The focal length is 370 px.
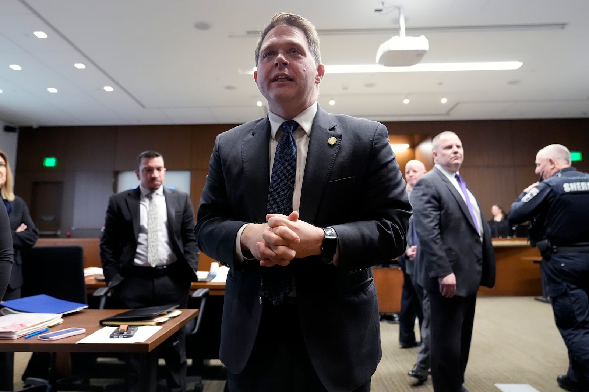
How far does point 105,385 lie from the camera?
2.74 metres

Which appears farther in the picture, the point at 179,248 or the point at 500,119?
the point at 500,119

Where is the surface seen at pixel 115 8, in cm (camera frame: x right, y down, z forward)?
(-202, -211, 410)

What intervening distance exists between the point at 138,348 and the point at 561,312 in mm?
2781

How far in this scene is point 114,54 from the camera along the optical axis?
5.24 m

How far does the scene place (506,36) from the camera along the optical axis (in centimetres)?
485

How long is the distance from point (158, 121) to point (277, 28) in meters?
8.43

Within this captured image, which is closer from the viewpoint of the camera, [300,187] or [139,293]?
[300,187]

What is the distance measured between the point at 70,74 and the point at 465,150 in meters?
8.05

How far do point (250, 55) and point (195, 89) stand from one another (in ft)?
5.68

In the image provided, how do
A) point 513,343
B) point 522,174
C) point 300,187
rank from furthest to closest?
point 522,174 > point 513,343 > point 300,187

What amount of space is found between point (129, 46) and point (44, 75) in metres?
2.13

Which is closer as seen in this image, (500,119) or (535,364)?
(535,364)

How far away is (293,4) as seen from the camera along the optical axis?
4.18 metres

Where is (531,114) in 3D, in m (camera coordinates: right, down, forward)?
(5.33, -1.85, 8.23)

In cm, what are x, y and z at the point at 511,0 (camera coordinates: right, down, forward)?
(242, -218, 407)

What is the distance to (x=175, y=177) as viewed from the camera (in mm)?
8906

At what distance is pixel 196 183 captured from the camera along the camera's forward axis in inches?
345

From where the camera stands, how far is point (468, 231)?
2229 millimetres

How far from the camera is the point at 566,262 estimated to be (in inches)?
103

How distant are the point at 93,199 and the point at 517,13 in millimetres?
9004

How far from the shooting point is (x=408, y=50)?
424 centimetres

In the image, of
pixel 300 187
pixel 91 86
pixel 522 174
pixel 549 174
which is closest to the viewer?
pixel 300 187
